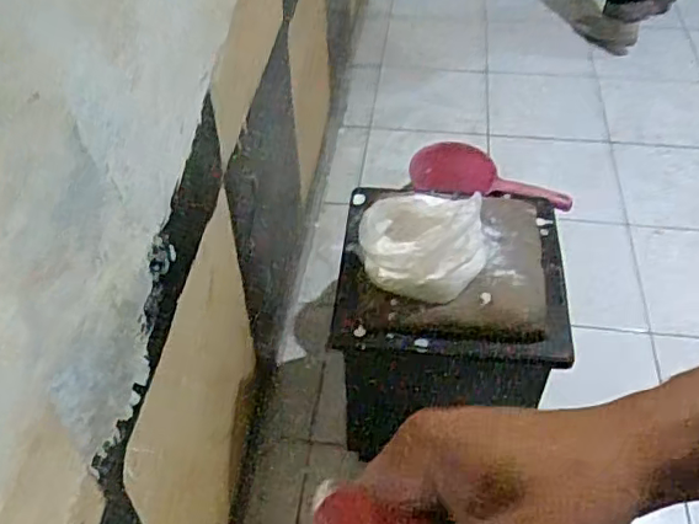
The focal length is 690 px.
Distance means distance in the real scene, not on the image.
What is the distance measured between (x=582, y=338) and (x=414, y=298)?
25.99 inches

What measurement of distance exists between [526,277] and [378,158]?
75.4cm

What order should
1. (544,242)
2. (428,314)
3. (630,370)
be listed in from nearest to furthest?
(428,314), (544,242), (630,370)

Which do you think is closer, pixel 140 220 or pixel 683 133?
pixel 140 220

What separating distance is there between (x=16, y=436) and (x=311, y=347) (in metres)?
0.842

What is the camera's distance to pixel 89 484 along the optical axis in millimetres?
507

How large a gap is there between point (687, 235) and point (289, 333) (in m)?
0.955

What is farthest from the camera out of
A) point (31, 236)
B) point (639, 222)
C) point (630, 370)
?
point (639, 222)

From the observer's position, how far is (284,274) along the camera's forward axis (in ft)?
4.599

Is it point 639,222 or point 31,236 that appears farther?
point 639,222

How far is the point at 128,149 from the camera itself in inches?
21.86

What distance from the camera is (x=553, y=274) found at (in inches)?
34.79

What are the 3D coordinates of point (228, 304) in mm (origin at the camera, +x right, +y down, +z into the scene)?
(-170, 59, 961)

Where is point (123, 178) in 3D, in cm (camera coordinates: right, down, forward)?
(-17.6, -6.5, 53.6)

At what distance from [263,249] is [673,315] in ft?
3.439

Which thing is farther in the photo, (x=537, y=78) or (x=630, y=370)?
(x=537, y=78)

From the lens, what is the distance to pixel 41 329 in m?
0.426

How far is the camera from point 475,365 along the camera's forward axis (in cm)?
82.6

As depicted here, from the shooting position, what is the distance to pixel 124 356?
55.9 centimetres

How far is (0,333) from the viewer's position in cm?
38.8

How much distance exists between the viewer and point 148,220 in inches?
23.39

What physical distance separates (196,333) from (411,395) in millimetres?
320

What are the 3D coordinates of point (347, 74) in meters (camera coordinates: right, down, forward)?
(-0.005, -0.485, 1.776)
